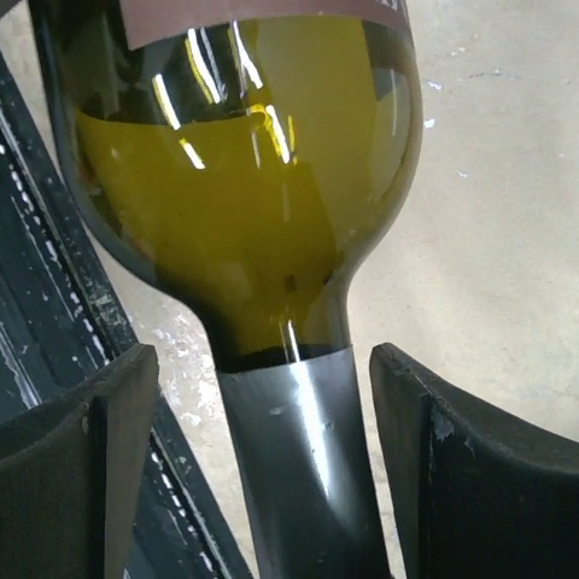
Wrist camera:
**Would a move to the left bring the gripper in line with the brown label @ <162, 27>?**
yes

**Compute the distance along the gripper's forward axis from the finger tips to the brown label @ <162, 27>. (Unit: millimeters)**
15

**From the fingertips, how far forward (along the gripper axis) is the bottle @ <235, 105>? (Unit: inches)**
0.2

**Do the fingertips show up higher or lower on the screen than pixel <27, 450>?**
higher

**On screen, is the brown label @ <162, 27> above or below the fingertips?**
above

